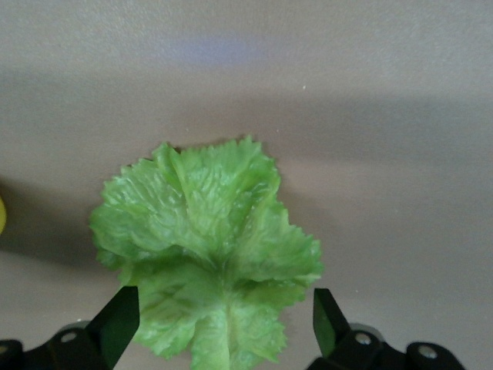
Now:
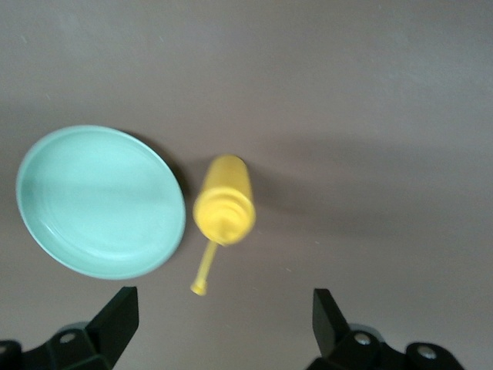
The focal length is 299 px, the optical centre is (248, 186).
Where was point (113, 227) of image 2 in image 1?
out of view
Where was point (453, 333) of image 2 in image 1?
out of view
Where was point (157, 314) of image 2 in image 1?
out of view
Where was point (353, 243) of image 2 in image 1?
[284, 334]
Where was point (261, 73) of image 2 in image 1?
out of view
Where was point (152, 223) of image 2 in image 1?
out of view
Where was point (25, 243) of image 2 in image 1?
out of view
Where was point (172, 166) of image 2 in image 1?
out of view
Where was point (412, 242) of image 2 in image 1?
[412, 327]
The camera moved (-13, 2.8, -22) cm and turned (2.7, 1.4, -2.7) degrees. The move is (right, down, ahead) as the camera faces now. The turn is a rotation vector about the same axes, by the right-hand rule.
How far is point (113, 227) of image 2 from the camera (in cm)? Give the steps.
Match in image 1: out of view, so can't triangulate
Depth by eye: about 39.1 cm
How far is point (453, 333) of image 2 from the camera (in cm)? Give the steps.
Match in image 1: out of view, so can't triangulate
Depth by eye: about 46.7 cm
